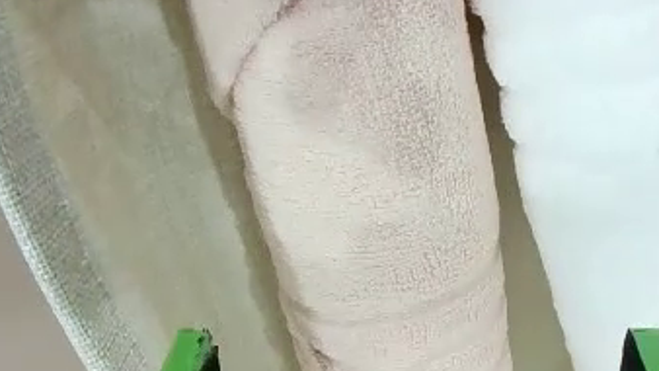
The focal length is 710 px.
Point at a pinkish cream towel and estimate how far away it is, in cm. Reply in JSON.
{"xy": [359, 147], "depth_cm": 17.9}
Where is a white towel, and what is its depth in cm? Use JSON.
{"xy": [632, 108], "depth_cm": 16.9}
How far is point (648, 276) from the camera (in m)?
0.20
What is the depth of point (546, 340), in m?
0.27
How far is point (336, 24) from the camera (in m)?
0.17
